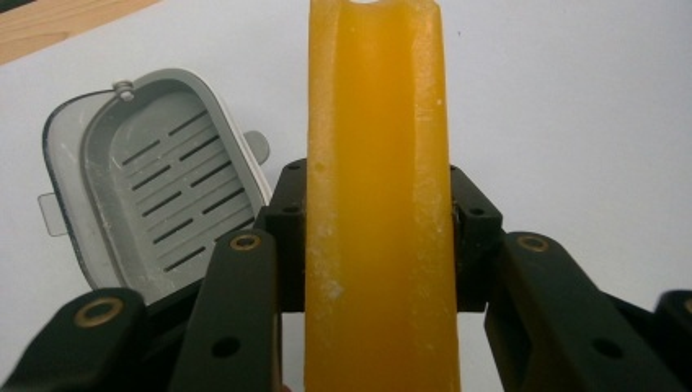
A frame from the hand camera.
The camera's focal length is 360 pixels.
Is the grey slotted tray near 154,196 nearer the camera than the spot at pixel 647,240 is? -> yes
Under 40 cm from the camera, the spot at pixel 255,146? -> yes
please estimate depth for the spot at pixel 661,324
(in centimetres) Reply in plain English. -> Along the camera's viewing axis, the spot at pixel 661,324 is 6.1 cm out.
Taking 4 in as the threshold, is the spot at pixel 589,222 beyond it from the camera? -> yes
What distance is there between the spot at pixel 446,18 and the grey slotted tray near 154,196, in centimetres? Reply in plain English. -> The spot at pixel 446,18 and the grey slotted tray near 154,196 sit about 23.6 cm from each other.
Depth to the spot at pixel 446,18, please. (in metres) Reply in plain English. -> The z-distance from the camera to the spot at pixel 446,18 is 0.265 m.
